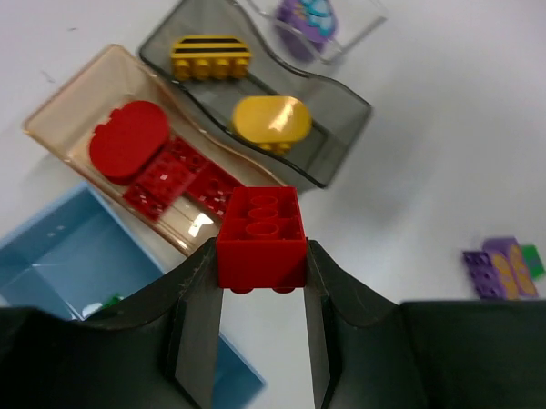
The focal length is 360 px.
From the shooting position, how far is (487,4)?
1.330 ft

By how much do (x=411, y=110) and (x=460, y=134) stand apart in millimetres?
61

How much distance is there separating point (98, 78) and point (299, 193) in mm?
177

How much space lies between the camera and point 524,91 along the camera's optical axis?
15.85 inches

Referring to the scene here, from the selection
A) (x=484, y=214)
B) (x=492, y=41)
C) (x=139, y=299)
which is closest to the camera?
(x=139, y=299)

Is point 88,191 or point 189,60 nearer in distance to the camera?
point 88,191

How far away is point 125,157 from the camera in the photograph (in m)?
0.251

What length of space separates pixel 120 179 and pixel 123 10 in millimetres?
153

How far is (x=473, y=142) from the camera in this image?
14.73 inches

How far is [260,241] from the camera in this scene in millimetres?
127

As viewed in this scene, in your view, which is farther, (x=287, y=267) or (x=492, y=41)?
(x=492, y=41)

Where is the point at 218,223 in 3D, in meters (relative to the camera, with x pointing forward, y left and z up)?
(0.287, 0.043, -0.015)

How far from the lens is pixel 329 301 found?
0.081m

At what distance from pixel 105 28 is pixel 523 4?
470mm

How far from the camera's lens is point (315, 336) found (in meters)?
0.097

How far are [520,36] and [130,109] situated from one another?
0.446m

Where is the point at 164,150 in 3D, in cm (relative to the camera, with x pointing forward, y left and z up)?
(27.0, 8.2, 4.1)

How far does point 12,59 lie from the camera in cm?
27.2

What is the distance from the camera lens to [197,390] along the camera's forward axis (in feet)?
0.314

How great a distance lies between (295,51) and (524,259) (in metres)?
0.297

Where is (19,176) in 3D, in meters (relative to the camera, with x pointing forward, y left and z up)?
(0.263, 0.186, 0.020)

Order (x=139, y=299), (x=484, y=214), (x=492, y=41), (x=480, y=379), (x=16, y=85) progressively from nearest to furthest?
(x=480, y=379) < (x=139, y=299) < (x=16, y=85) < (x=484, y=214) < (x=492, y=41)
